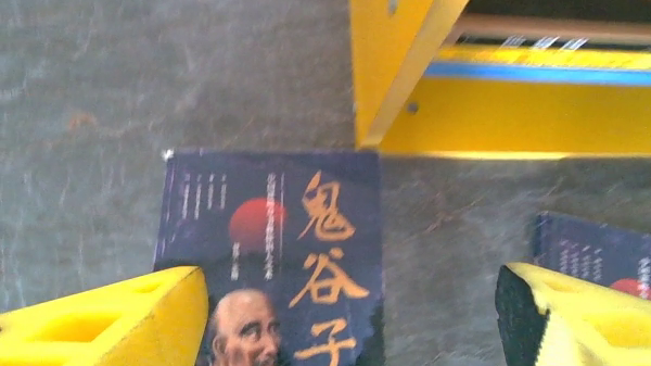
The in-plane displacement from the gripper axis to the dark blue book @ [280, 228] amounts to 1.7 in to the left and 4.3 in down.
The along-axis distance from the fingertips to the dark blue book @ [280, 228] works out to 6.1 in.
